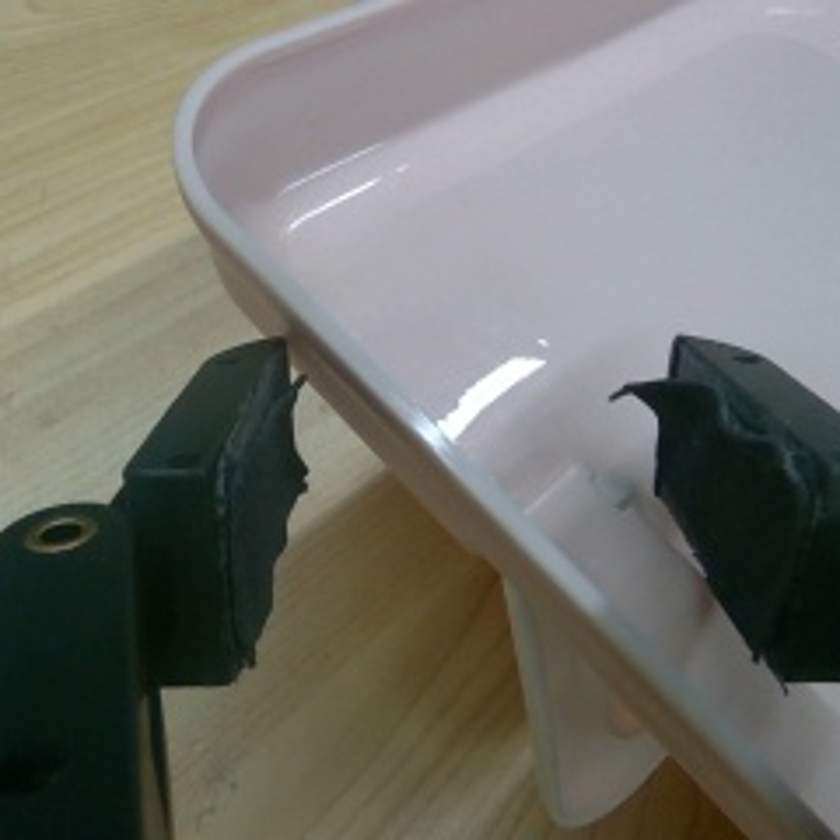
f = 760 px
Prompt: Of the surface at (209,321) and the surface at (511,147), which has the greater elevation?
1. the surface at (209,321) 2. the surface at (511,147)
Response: 2. the surface at (511,147)

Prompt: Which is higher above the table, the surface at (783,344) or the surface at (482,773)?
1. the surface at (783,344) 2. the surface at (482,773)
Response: 1. the surface at (783,344)

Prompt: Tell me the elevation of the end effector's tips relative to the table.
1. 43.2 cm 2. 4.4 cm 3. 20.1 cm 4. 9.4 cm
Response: 4. 9.4 cm

